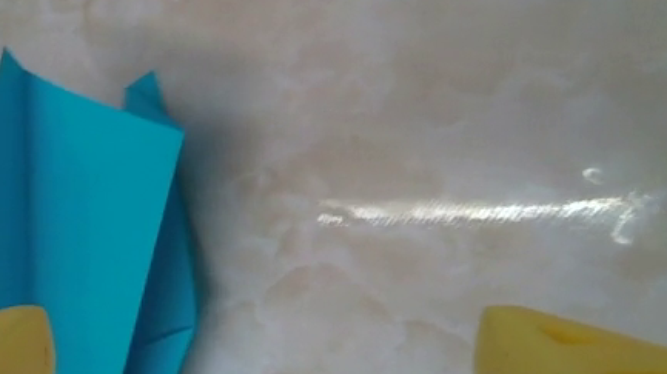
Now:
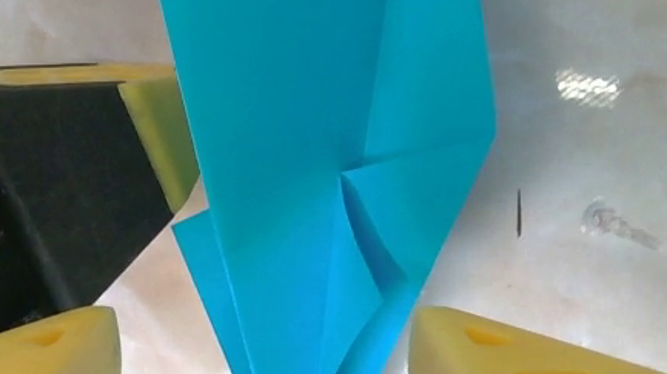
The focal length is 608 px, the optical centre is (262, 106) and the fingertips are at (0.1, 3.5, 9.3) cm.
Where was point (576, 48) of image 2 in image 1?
[214, 284]
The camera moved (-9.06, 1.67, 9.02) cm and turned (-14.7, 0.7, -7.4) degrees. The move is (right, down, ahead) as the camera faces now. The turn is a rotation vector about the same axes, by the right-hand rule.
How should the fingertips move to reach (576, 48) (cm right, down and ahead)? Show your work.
Match in image 1: (214, 284)
Lens distortion: small
With the camera's turn undone = (214, 284) rotated by (14.7, -0.7, 7.4) degrees = (197, 116)
Disparity in x = 197 - 576 = -379 px
Pixels from centre = 197 - 262 = -65 px
Depth = (focal length * move right - pixels from centre * move ahead) / disparity = (608 * (-9.06) - (-65) * 9.02) / (-379) = (-5508.48 - (-586.3)) / (-379) = -4922.18 / (-379) = 13.0 cm
Right of the camera = (x - centre x) * depth / focal length = (576 - 262) * 13.0 / 608 = 6.7 cm
Down from the camera = (y - centre y) * depth / focal length = (48 - 106) * 13.0 / 608 = -1.2 cm
Offset = (right, down, depth) - fingertips = (6.7, -1.2, 13.0) - (0.1, 3.5, 9.3) = (6.6, -4.7, 3.7) cm
Between the fingers? no
